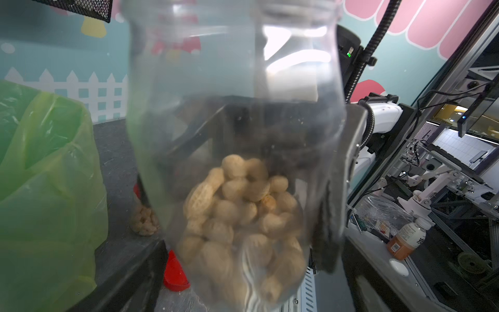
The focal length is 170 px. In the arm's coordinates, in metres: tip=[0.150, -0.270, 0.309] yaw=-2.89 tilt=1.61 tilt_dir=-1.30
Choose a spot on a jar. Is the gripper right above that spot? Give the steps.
Jar: pixel (237, 135)
Going straight down, the gripper lands at: (252, 249)
Offset right in the image ≈ -0.027 m
Offset up in the image ≈ 0.006 m
Image right, in the arm's axes = (cos(yaw), sin(yaw)) = (cos(-2.89), sin(-2.89)) = (-0.969, -0.249)
Image up, in the arm's axes = (-sin(yaw), cos(yaw)) = (0.249, -0.969)
Move = offset right × image right + offset up × image up = -0.027 × (-0.969, -0.249) + 0.006 × (0.249, -0.969) = (0.028, 0.001) m
Target = tip + move = (0.150, -0.270) + (0.028, 0.001) = (0.178, -0.269) m
Distance to move = √(0.028² + 0.001²) = 0.028 m
Lined up (within 0.02 m)? 0.028 ≥ 0.02, so no
